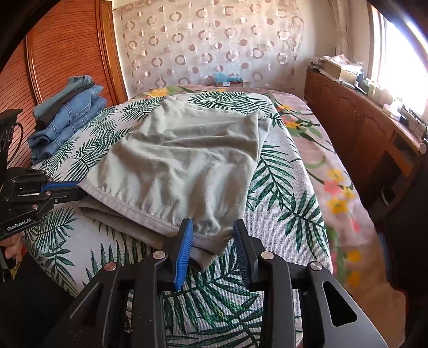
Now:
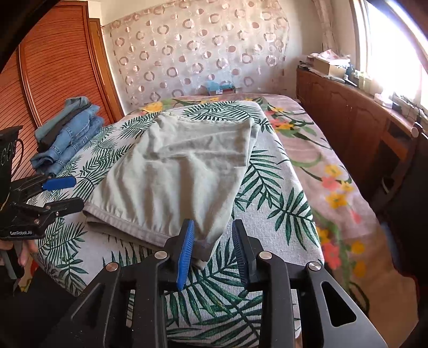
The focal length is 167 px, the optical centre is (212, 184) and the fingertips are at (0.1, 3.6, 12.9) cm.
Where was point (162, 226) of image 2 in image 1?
[164, 213]
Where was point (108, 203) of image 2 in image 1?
[104, 182]
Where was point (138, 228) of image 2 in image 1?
[136, 211]
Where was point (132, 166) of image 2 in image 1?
[132, 149]
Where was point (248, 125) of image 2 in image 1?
[259, 117]
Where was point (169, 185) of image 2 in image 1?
[173, 170]
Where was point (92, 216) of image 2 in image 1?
[85, 198]
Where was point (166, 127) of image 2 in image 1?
[171, 112]
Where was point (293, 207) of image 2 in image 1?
[304, 211]
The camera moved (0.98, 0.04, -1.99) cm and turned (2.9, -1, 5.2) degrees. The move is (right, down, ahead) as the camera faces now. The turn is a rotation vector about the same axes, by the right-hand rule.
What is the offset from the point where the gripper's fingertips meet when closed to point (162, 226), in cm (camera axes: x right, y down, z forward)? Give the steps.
In image 1: (164, 213)
Lens distortion: small
With the camera's turn undone = (164, 213) rotated by (-2.9, 1, -5.2) degrees = (170, 226)
Disparity in x = 170 - 162 = 8 px, too small to triangulate
Depth ~ 15.7 cm
Right of the camera ~ -5.0 cm
Down from the camera ~ 4.2 cm
Offset = (right, down, depth) - fingertips = (-5.0, 4.2, 15.7) - (0.1, 3.6, 12.9) = (-5.1, 0.6, 2.8) cm
Would the fingertips close on that exact spot? no
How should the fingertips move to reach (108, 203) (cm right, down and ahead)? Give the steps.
In image 1: (104, 182)
Lens distortion: too large to triangulate
Depth ~ 18.0 cm
Right of the camera ~ -13.0 cm
Down from the camera ~ 2.3 cm
Offset = (right, down, depth) - fingertips = (-13.0, 2.3, 18.0) - (0.1, 3.6, 12.9) = (-13.1, -1.3, 5.1) cm
Would the fingertips close on that exact spot? no
